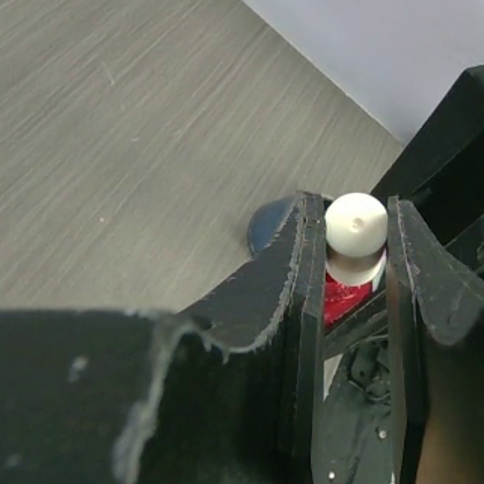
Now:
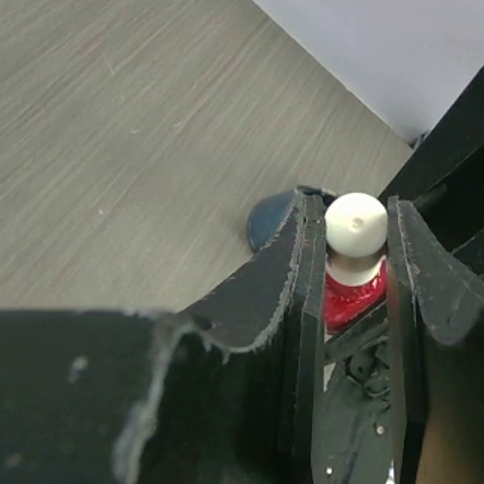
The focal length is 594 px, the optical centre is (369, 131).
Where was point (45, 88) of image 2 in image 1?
[46, 98]
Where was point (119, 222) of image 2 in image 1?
[120, 230]
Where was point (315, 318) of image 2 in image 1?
on the gripper
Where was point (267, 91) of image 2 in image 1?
[266, 98]
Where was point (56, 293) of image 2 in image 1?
[58, 301]
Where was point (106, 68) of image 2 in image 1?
[106, 77]
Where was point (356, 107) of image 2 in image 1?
[355, 113]
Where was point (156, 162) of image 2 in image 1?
[156, 169]
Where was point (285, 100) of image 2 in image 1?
[285, 106]
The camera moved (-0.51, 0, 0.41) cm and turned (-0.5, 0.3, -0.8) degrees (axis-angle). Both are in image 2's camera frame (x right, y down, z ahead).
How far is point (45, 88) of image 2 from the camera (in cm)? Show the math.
Same point in image 1: (46, 98)
Lens distortion: small
With the camera's turn undone = (46, 98) rotated by (0.5, -0.3, 0.8) degrees = (42, 88)
Shift in x = 42 − 45 = -3 px, too small to triangulate
Estimated depth ≈ 57.0 cm
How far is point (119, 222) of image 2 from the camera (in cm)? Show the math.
Same point in image 1: (120, 230)
Lens distortion: small
With the camera's turn undone = (120, 230) rotated by (0.5, -0.3, 0.8) degrees = (115, 221)
Shift in x = 115 − 119 = -4 px, too small to triangulate
Estimated depth ≈ 55.9 cm
